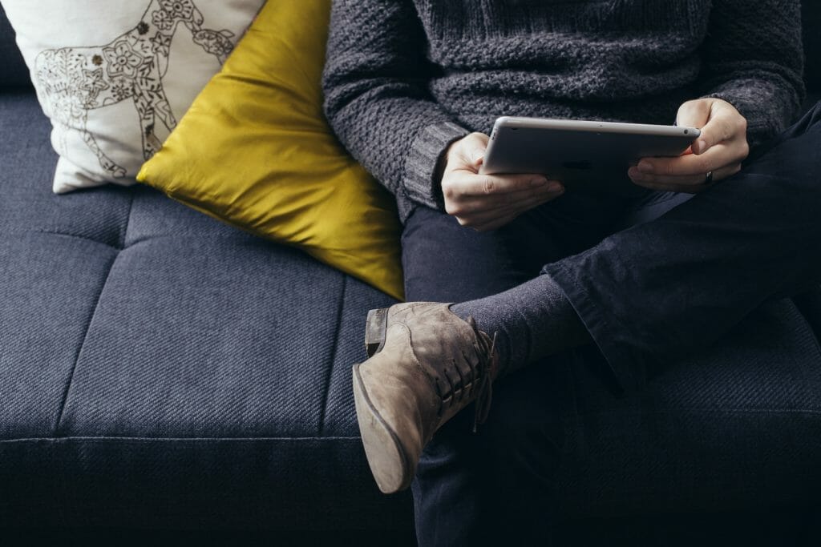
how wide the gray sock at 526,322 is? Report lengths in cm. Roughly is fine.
~9 centimeters
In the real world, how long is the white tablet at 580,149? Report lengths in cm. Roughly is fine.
~22 centimeters
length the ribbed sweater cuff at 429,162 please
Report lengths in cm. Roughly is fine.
~10 centimeters
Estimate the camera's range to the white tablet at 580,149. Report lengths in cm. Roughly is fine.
~117 centimeters
